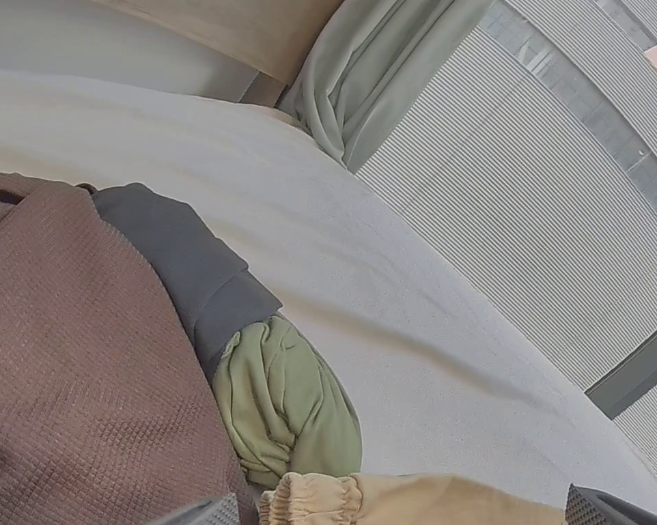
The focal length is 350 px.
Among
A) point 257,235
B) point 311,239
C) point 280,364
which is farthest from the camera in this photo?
point 311,239

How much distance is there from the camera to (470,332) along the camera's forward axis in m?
0.634

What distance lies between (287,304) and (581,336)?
1274 mm

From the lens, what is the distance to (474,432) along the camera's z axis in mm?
349

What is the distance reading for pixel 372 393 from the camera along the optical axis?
0.303 m

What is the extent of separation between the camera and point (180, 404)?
15.1 centimetres

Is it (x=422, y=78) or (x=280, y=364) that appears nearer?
(x=280, y=364)

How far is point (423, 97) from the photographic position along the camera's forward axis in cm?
106.3

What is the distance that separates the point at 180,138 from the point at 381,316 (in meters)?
0.351

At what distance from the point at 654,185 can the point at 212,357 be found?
1414 millimetres

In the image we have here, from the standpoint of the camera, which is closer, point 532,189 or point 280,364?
point 280,364

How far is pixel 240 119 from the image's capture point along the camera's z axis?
716 millimetres

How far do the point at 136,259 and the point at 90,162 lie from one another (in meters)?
0.187

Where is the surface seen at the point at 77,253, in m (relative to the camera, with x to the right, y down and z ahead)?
(-0.114, -0.007, 0.148)

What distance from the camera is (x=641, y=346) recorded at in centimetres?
102.3

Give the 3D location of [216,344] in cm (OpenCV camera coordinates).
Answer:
(-6.2, 4.3, 18.8)

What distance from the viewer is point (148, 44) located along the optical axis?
59.9 cm

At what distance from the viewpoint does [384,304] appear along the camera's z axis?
1.524 feet

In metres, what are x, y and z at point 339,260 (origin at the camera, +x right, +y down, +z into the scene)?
(0.015, -0.003, 0.488)

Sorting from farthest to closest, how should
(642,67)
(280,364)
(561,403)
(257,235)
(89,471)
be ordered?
(642,67)
(561,403)
(257,235)
(280,364)
(89,471)

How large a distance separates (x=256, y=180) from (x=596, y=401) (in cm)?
142.9

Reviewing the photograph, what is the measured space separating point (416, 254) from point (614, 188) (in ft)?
2.591

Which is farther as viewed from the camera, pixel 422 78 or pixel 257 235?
pixel 422 78
